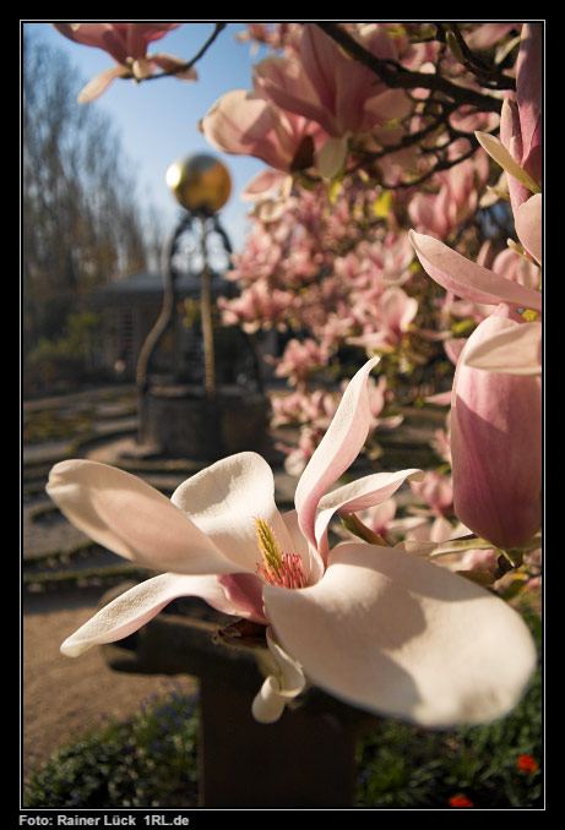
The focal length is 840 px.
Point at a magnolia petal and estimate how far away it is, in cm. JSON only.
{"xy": [406, 639], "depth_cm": 23.9}
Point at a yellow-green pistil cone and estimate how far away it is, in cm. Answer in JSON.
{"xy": [277, 561], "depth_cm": 30.1}
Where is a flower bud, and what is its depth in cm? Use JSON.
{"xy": [495, 447], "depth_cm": 27.3}
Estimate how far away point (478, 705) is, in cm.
22.1
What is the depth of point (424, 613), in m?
0.244
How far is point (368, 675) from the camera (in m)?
0.231
